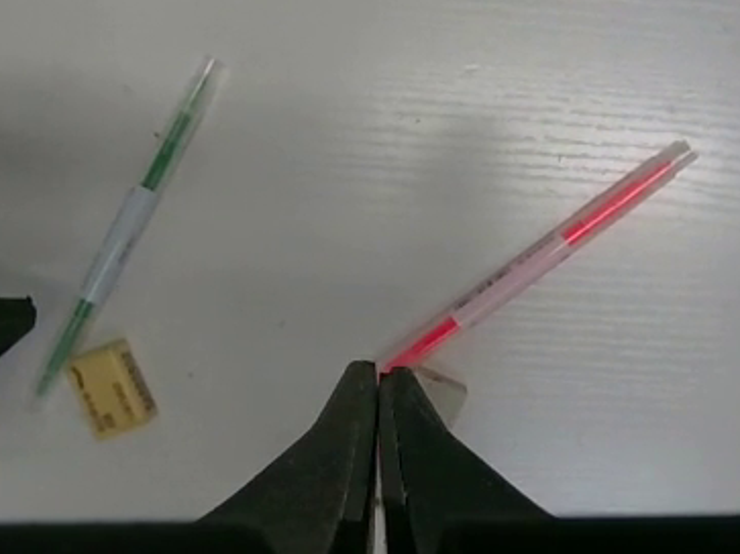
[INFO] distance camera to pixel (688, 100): 10.7 inches
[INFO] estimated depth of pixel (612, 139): 10.9 inches
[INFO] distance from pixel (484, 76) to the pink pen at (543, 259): 2.7 inches
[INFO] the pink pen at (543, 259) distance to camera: 11.1 inches
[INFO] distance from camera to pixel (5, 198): 12.1 inches
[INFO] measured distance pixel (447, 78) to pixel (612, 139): 2.4 inches
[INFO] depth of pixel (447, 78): 11.0 inches
